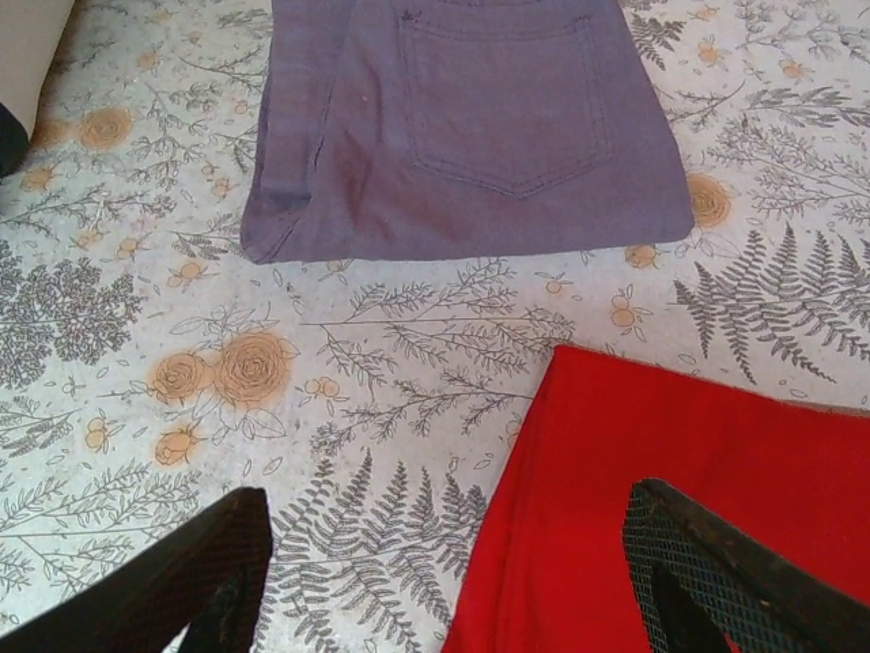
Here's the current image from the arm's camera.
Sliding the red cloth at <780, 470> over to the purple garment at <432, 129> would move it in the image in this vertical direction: up.
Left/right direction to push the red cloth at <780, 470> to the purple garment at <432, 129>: left.
